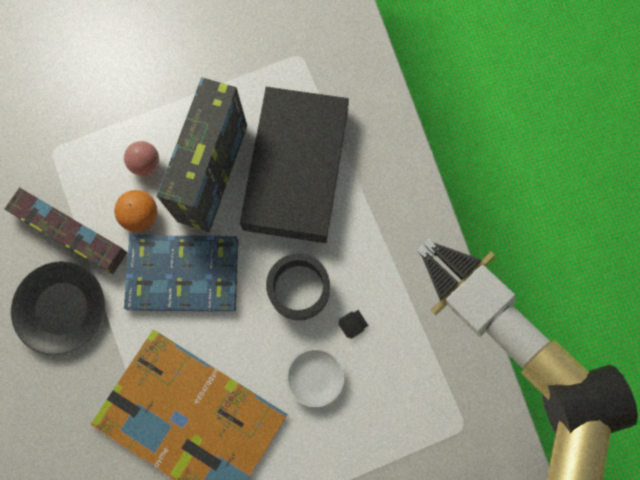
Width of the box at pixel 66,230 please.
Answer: It's about 4.0 cm across.
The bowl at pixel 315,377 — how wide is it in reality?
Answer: My estimate is 8.6 cm.
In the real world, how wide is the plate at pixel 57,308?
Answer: Looks like 14.4 cm.
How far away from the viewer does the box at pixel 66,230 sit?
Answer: Roughly 114.5 cm.
